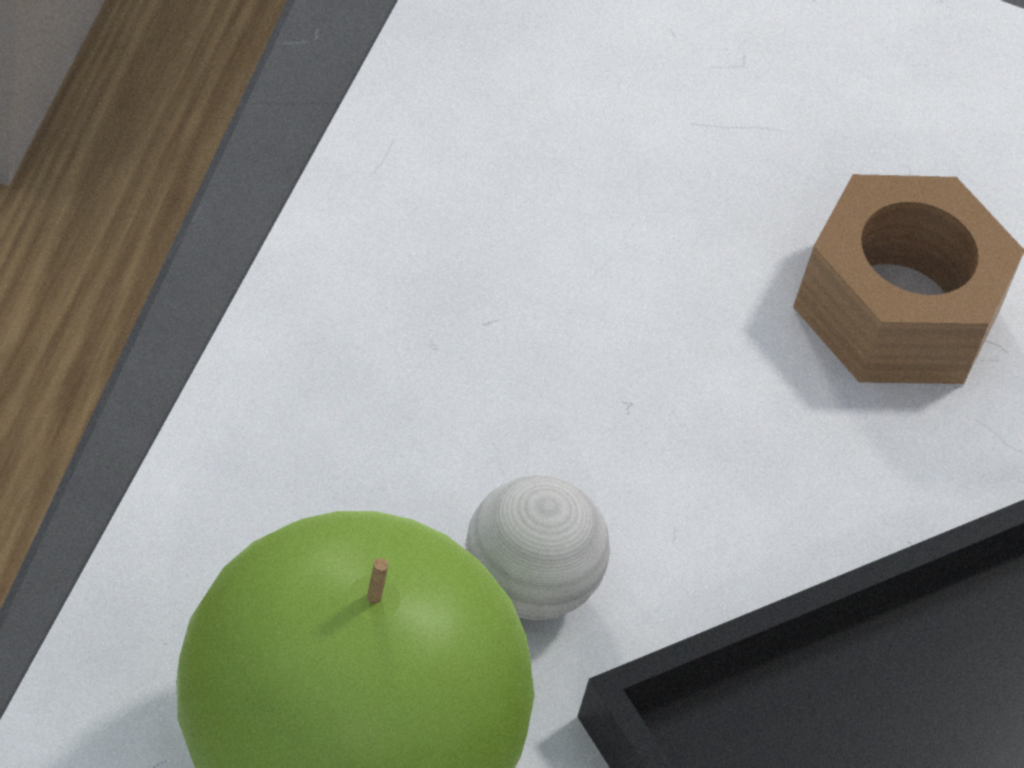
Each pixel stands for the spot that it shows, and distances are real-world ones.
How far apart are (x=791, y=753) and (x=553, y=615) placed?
0.051 m

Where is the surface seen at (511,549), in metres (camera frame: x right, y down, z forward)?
(0.000, 0.031, 0.645)

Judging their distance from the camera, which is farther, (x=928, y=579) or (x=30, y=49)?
(x=30, y=49)

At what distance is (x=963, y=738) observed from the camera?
65.9 cm

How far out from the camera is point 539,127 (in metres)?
0.740

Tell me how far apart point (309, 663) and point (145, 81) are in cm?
141.2

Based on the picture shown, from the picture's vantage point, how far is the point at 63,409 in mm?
1825

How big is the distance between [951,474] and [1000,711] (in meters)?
0.057

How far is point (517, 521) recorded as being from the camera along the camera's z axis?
2.118 ft

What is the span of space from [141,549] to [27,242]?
1.247 meters

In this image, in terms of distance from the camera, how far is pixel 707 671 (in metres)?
0.655

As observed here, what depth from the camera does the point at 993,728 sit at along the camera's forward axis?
0.661 metres

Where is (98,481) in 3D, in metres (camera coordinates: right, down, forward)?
(-0.079, 0.019, 0.671)

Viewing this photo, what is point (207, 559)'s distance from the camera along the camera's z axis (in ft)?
2.171

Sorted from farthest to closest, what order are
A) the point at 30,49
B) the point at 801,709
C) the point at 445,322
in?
the point at 30,49
the point at 445,322
the point at 801,709

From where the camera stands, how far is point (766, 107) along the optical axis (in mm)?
753

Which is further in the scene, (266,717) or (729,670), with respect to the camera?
(729,670)
